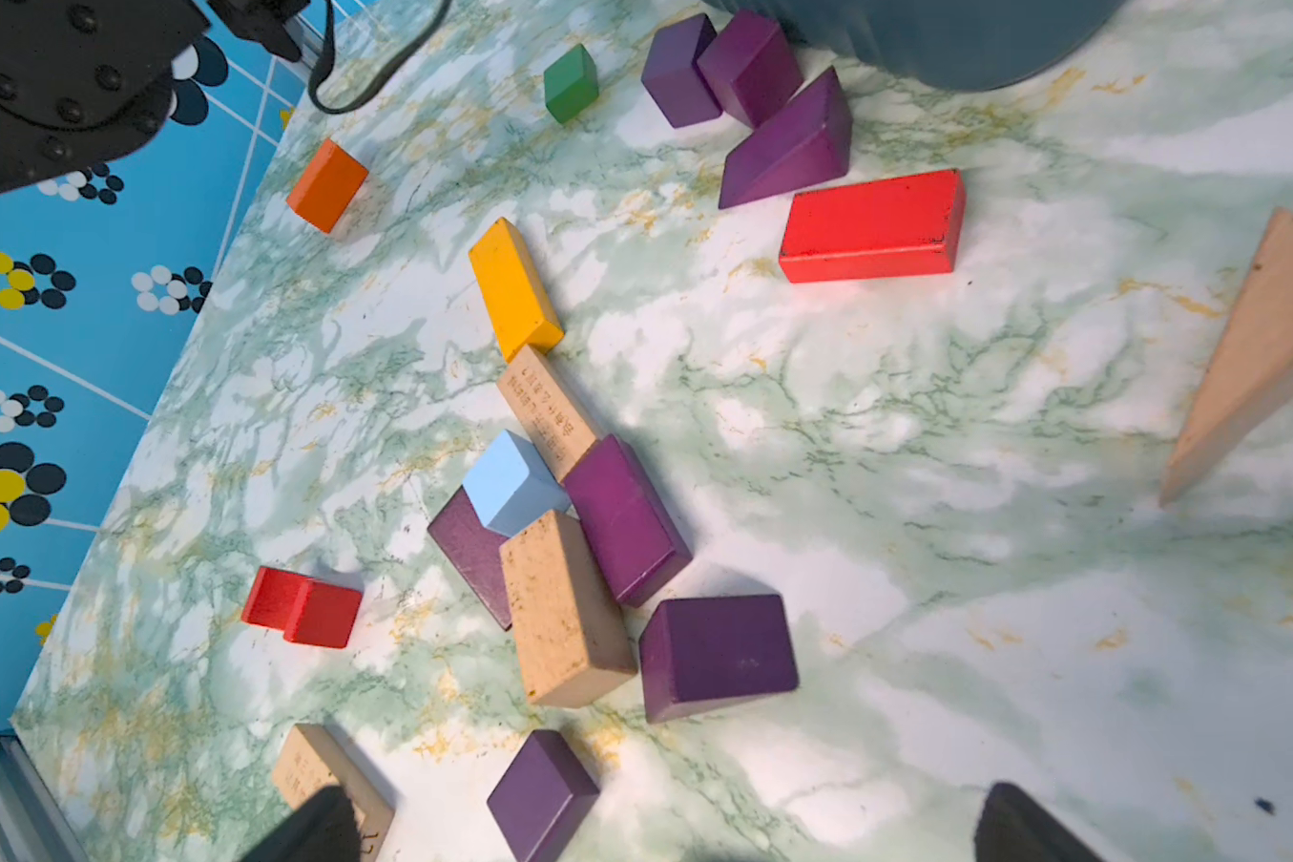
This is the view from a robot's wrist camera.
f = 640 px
If a flashlight at the red block at 884,227 were aimed straight at the blue cube at 509,482, which way across the photo would its beam point, left or right?
Answer:
Left
If a scanner swept across the photo starting from its left edge, which would it reach first, the purple cube at 540,800 or the red block at 884,227?
Answer:
The purple cube
Sorting by position in the frame with the highest in the image listed first, which of the blue cube at 509,482 or the purple cube at 540,800 comes first?
Answer:
The blue cube
